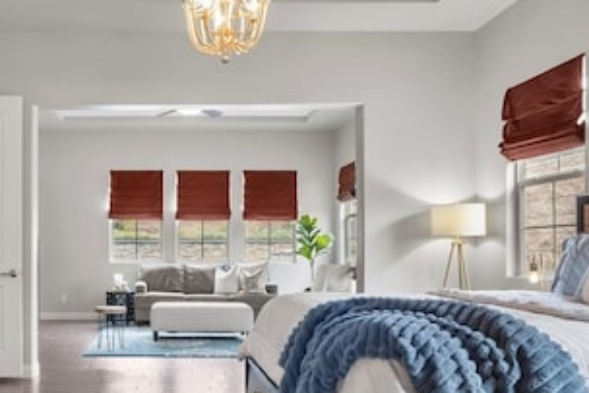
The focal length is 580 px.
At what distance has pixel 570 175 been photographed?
4.47m

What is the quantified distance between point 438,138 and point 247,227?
13.9 feet

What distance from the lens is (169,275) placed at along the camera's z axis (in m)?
7.99

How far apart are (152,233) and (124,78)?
14.0ft

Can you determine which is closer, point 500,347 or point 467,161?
point 500,347

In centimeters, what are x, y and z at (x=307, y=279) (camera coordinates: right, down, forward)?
(13, 124, 880)

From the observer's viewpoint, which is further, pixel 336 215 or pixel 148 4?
pixel 336 215

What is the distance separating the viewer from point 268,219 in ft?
29.4

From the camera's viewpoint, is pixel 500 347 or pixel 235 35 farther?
pixel 235 35

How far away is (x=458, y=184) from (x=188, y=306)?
298cm

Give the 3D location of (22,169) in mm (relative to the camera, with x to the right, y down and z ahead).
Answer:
(-2183, -233, 4396)

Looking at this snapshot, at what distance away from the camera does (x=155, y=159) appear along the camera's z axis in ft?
28.6

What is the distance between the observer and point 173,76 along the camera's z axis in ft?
16.0

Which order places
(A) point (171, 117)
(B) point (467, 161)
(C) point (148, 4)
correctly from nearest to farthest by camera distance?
(C) point (148, 4) < (B) point (467, 161) < (A) point (171, 117)

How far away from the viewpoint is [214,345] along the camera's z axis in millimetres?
6102

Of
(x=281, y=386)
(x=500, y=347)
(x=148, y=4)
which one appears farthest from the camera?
(x=148, y=4)

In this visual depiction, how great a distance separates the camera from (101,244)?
27.6 feet

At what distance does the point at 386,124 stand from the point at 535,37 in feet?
3.82

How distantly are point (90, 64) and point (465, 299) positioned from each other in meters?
3.41

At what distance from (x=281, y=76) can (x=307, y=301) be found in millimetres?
2782

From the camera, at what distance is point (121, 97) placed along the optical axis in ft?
15.6

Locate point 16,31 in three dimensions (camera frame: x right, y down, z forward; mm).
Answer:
(-2297, -1374, 4606)

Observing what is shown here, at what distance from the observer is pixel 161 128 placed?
869 centimetres
